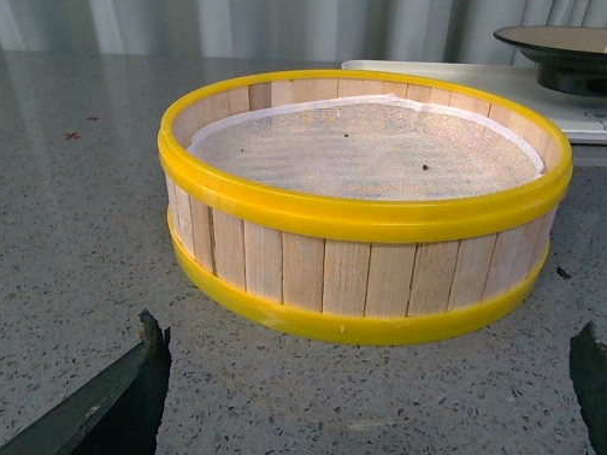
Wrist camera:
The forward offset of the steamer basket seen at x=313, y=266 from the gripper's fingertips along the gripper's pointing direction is 3.4 inches.
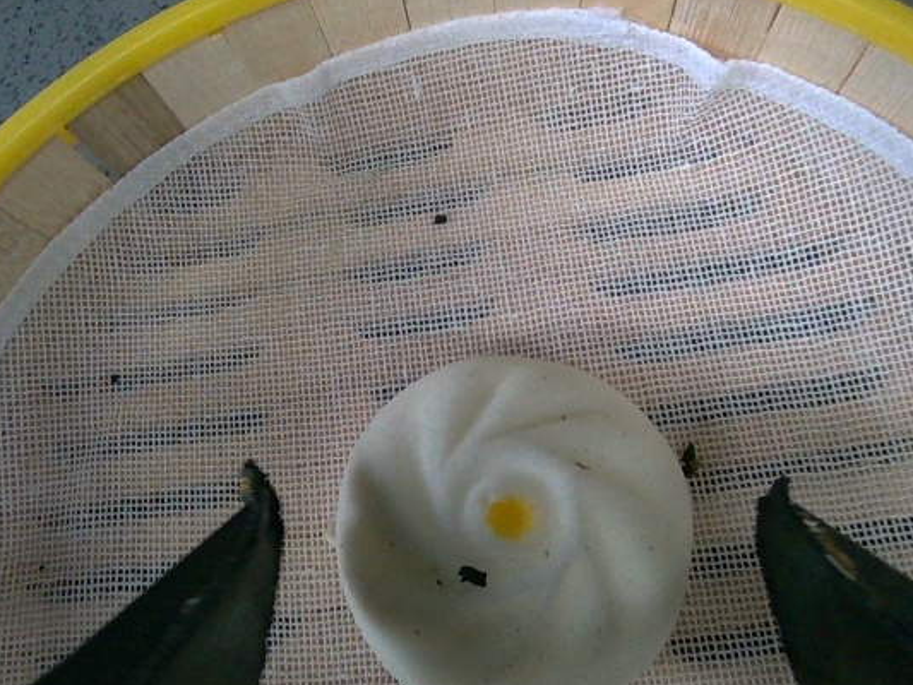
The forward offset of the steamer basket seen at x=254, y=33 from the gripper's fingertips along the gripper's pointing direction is 2.7 inches.
